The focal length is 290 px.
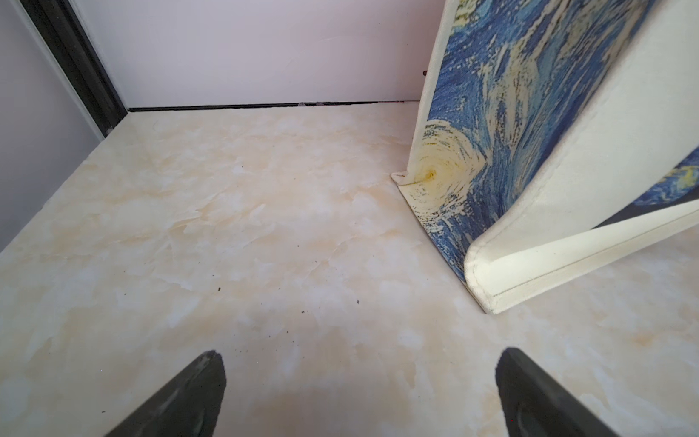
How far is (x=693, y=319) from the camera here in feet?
0.64

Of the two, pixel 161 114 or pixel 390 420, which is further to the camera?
pixel 161 114

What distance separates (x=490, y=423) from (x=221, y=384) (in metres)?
0.14

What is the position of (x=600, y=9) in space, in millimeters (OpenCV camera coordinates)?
(112, -88, 121)

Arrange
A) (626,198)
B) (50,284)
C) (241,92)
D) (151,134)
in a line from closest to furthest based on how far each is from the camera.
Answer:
1. (626,198)
2. (50,284)
3. (151,134)
4. (241,92)

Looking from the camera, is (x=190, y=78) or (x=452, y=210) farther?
(x=190, y=78)

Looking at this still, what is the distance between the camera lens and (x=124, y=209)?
26.0 centimetres

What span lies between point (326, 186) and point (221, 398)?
8.09 inches

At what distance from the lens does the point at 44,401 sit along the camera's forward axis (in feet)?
0.53

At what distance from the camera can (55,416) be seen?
0.16 metres

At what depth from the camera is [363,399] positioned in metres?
0.16

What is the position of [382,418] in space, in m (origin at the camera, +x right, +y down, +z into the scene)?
(0.018, 0.100, 0.157)

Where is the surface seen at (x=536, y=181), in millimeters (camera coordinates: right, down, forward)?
(89, -17, 134)

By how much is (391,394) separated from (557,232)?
0.13m

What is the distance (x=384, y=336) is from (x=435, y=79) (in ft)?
0.55

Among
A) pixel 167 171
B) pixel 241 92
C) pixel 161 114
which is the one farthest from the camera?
pixel 241 92

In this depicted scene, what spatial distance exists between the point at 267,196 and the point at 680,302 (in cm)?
33.6

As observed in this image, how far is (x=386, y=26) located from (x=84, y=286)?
42.3 centimetres

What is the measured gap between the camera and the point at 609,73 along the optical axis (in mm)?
98

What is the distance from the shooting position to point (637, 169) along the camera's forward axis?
124mm

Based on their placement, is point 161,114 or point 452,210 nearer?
point 452,210

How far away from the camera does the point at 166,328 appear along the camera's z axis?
0.19 metres

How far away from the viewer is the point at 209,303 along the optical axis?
20.1 cm
